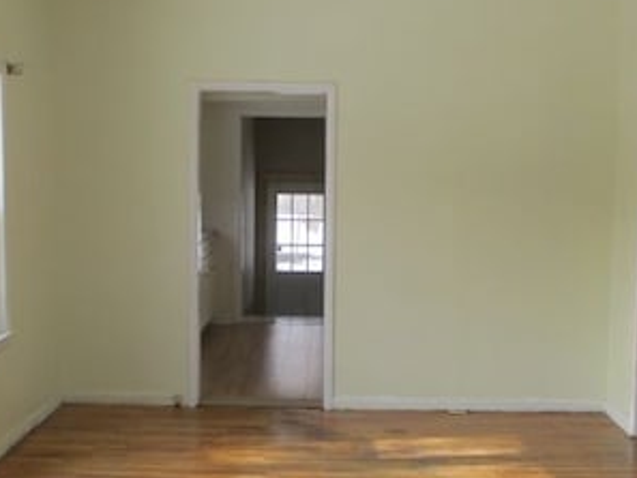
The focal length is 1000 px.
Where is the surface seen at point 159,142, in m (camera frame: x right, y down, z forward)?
(-0.99, -0.59, 6.29)

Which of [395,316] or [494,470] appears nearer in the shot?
[494,470]

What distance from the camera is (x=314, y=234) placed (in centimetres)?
1373

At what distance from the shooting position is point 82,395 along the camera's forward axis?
20.9ft

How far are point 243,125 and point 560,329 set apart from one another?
221 inches

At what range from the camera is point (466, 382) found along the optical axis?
6357 mm

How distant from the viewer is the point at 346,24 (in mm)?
6244

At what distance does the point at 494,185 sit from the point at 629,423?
1652mm

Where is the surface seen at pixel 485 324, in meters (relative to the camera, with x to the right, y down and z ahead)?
(1.06, 0.55, 6.33)

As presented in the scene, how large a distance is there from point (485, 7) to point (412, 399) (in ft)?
8.11

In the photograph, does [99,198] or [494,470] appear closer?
[494,470]

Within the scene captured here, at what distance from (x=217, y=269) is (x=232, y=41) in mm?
4284

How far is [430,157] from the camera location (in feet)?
20.6

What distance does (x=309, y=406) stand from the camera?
6.45 metres

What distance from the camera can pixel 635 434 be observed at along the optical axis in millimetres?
5765

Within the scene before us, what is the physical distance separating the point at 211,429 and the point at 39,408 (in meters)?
1.04

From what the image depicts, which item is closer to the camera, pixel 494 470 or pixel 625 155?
pixel 494 470

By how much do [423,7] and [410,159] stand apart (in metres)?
0.92

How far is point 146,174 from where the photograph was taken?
631 cm

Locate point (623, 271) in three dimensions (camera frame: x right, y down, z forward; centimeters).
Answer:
(184, 20, 609)

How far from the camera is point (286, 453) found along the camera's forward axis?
17.6 feet
